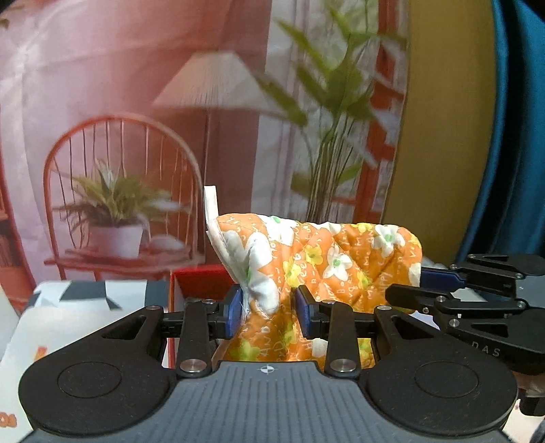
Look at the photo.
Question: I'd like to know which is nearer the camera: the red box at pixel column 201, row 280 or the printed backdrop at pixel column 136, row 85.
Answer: red box

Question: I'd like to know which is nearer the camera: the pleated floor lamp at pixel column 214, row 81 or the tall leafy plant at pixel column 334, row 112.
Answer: pleated floor lamp

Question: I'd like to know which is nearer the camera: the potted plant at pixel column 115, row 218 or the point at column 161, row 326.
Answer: point at column 161, row 326

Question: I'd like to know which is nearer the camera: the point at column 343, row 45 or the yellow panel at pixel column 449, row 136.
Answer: point at column 343, row 45

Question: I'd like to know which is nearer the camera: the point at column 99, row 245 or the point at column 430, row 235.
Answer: point at column 99, row 245

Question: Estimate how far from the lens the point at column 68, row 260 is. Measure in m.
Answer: 0.505

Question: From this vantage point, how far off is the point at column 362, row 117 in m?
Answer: 0.533

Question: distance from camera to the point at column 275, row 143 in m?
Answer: 0.523

